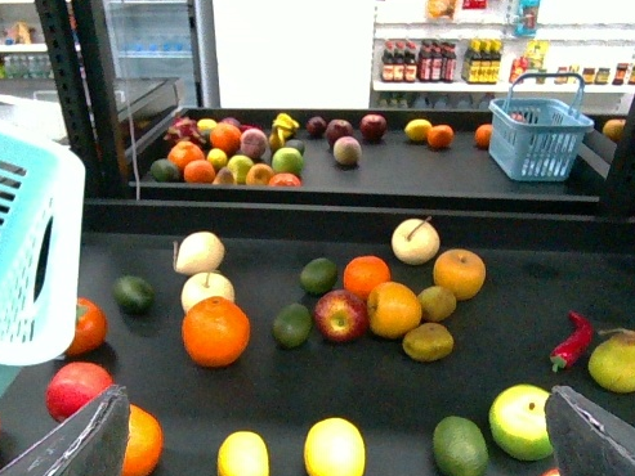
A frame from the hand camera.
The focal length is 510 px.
If the robot picked up the chilli, it would carry it to the lime by moving it to the left in the frame.
The position of the orange near (215,331), relative to the lime near (291,324) in the camera's left/right, up/down and forward/back directions, is 10.5 cm left, 0.5 cm down and 6.3 cm back.
The side of the image the lemon must move toward to reach the chilli is the right.
In image terms, the vertical direction the lemon must move to reach the orange near (215,331) is up.
